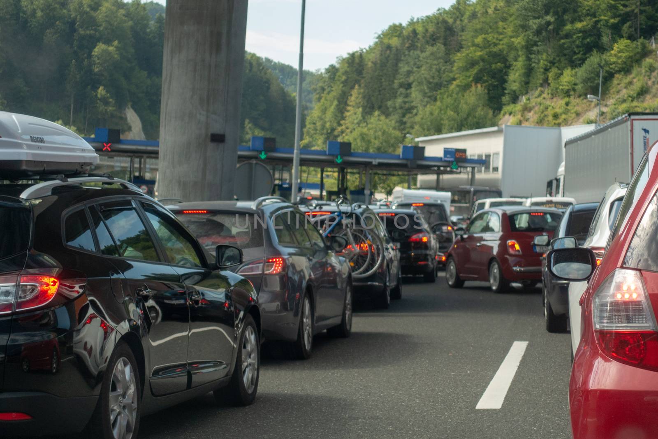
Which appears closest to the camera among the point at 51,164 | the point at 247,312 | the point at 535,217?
the point at 51,164

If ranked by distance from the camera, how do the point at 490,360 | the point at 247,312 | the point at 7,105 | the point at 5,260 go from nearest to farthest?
the point at 5,260
the point at 247,312
the point at 490,360
the point at 7,105

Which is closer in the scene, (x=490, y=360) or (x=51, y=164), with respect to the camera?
(x=51, y=164)

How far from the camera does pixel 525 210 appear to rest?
57.4ft

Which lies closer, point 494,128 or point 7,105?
point 7,105

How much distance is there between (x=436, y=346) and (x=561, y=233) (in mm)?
2599

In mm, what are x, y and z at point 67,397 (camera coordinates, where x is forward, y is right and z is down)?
(4395, -1171, 795)

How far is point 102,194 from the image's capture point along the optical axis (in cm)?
530

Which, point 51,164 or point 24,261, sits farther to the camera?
point 51,164

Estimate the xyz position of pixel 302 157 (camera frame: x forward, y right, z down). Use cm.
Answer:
(5878, -161, -372)

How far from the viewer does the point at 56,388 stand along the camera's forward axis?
4.36 m

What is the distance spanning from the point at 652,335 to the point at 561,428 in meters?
3.15

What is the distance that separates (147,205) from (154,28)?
2406 inches

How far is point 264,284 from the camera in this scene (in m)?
8.74

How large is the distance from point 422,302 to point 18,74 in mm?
29093

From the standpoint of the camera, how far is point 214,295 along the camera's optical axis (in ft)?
20.6

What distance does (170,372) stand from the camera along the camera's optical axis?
5.54 metres

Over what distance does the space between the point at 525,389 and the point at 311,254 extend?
2.99 m

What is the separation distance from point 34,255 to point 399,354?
18.9ft

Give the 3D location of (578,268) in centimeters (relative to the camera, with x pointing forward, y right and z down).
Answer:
(477, 121, 24)

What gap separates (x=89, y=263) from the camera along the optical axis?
473 cm

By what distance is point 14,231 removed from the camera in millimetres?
4523

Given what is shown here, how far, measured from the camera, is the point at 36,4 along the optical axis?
3675 cm
